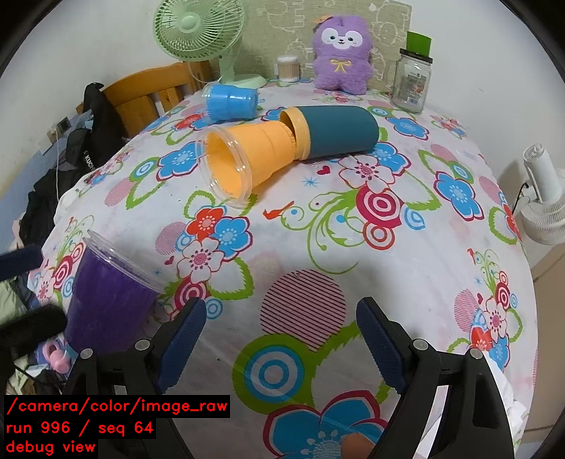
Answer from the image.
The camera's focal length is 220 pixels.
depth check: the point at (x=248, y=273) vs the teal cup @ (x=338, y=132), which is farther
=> Between the point at (x=248, y=273) and the teal cup @ (x=338, y=132), the greater distance from the camera belongs to the teal cup @ (x=338, y=132).
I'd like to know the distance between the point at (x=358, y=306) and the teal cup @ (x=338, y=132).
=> The point at (x=358, y=306) and the teal cup @ (x=338, y=132) sit about 18.0 centimetres from each other.
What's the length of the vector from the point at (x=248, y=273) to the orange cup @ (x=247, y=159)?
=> The distance separating the point at (x=248, y=273) and the orange cup @ (x=247, y=159) is roughly 8.7 centimetres.
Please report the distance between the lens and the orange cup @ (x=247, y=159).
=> The range from the camera to the orange cup @ (x=247, y=159) is 15.6 centimetres.
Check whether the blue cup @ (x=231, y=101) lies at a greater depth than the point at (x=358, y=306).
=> yep
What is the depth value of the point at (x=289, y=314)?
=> The point at (x=289, y=314) appears at a camera distance of 14.2 centimetres.
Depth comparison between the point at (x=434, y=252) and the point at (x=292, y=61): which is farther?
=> Given the point at (x=434, y=252) and the point at (x=292, y=61), the farther one from the lens is the point at (x=292, y=61).
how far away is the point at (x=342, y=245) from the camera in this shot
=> The picture puts the point at (x=342, y=245) at a depth of 17.0 centimetres.
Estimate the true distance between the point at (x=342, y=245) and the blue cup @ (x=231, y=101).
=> The point at (x=342, y=245) and the blue cup @ (x=231, y=101) are 27.4 centimetres apart.
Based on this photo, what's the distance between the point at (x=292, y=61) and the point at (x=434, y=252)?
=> The point at (x=292, y=61) and the point at (x=434, y=252) are 53.8 centimetres apart.
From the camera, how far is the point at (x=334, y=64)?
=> The distance from the camera to the point at (x=334, y=64) is 34.4 centimetres.
